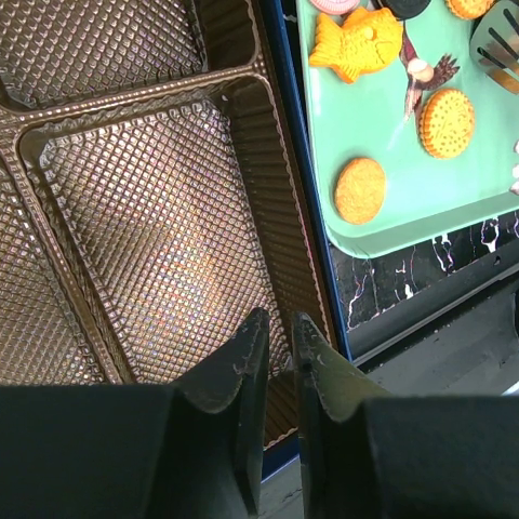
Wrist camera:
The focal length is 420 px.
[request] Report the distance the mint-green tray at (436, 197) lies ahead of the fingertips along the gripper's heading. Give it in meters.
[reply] 0.168 m
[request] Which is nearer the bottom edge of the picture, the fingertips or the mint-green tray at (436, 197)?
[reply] the fingertips
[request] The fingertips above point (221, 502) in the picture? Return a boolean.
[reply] true
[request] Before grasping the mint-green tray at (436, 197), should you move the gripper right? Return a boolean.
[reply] true
